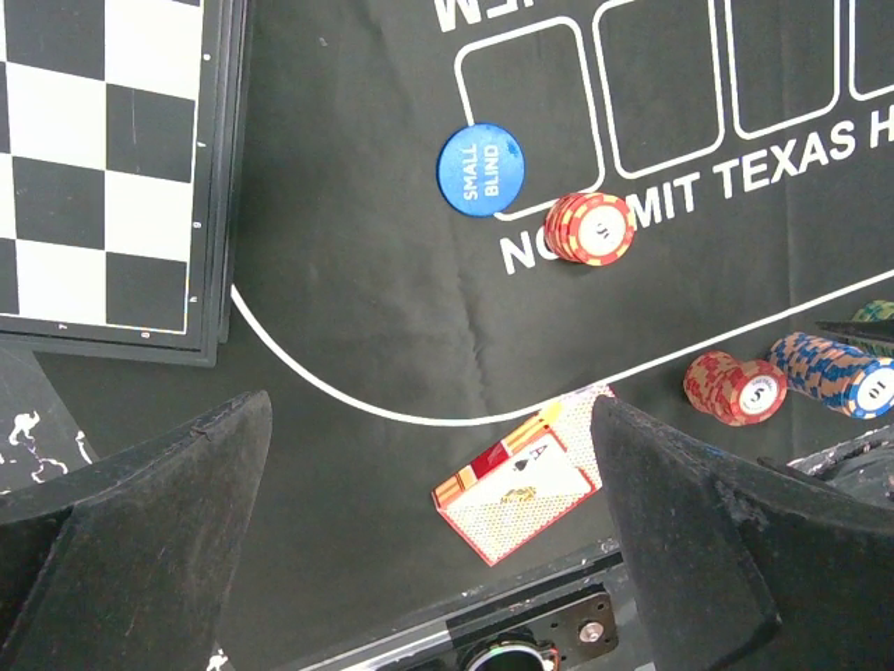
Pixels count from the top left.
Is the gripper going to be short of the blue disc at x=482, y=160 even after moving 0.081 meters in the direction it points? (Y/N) Y.
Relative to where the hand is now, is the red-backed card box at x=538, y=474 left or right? Right.
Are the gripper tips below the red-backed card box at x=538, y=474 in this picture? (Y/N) N.
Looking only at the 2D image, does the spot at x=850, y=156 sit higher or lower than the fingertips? Higher.
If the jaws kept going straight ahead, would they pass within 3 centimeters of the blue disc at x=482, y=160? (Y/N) N.
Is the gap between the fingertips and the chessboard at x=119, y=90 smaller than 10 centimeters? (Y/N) N.
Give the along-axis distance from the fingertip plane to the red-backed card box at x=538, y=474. 8.0 centimeters.
